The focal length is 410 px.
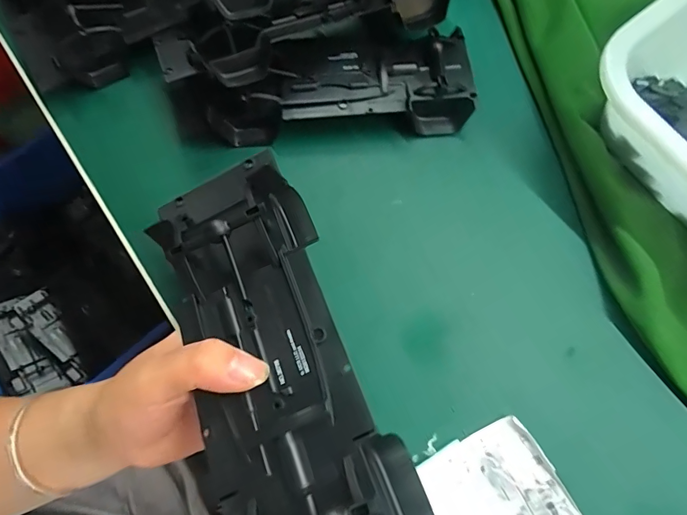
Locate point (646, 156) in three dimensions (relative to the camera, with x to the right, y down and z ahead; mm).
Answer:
(178, -59, 241)

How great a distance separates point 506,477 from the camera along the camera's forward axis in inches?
8.45

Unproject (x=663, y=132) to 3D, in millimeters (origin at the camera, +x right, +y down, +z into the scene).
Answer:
(178, -70, 228)

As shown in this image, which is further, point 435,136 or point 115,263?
point 115,263

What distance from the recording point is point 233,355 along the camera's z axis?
16.6 centimetres

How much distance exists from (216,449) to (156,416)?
0.032m

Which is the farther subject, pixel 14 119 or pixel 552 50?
pixel 14 119

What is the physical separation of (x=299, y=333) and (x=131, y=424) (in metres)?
0.080

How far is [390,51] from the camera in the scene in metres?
0.273

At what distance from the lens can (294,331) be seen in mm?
174

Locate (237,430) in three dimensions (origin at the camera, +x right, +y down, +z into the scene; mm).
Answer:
(-42, 69, 163)

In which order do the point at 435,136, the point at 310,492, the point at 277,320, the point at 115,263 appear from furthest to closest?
1. the point at 115,263
2. the point at 435,136
3. the point at 277,320
4. the point at 310,492

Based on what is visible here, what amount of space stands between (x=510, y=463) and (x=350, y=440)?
0.115 meters

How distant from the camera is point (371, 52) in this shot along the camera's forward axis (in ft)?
0.903

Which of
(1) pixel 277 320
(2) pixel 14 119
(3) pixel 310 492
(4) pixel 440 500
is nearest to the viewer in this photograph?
(3) pixel 310 492

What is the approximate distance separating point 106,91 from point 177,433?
0.820 feet

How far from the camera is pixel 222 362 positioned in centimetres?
16.2

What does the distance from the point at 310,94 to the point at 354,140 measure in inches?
1.65

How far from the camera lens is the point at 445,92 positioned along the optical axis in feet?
0.861

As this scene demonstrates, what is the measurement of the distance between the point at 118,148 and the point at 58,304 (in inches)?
21.34

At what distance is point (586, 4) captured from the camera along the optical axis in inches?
11.53

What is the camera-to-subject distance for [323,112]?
0.264 m
